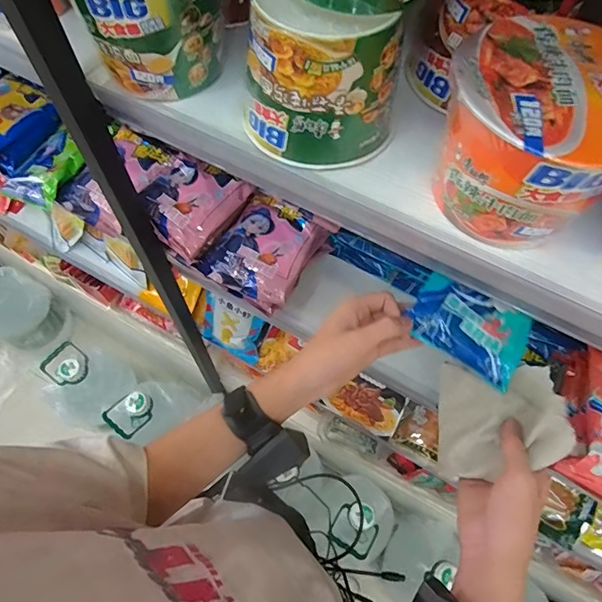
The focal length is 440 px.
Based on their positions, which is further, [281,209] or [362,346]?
[281,209]

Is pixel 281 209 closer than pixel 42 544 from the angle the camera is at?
No

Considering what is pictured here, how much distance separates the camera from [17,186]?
2.376 feet

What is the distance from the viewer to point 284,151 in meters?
0.38

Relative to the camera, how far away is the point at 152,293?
1001 mm

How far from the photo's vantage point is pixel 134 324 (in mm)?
1303

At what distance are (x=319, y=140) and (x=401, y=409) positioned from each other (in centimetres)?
62.8

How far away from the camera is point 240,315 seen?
0.82 meters

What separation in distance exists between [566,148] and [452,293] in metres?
0.22

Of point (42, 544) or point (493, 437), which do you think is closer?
point (42, 544)

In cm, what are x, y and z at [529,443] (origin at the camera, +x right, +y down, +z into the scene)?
(22.1, 13.8, 42.4)

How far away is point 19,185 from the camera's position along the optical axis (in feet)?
2.38

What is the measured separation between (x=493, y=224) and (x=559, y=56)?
4.60 inches

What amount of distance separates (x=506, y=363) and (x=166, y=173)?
51.6 centimetres

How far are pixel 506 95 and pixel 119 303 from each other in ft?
3.88

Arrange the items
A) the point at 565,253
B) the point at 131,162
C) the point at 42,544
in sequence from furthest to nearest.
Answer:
the point at 131,162
the point at 565,253
the point at 42,544

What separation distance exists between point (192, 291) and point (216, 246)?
360mm

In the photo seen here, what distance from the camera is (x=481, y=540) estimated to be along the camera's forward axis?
0.39 metres

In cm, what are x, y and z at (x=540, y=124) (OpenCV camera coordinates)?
(14.7, -10.8, 26.8)

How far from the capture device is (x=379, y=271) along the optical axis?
2.197 feet

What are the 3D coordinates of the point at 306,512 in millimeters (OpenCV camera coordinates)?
(13, 532, 1099)

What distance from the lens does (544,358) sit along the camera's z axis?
2.046 ft

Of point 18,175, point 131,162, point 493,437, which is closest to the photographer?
point 493,437
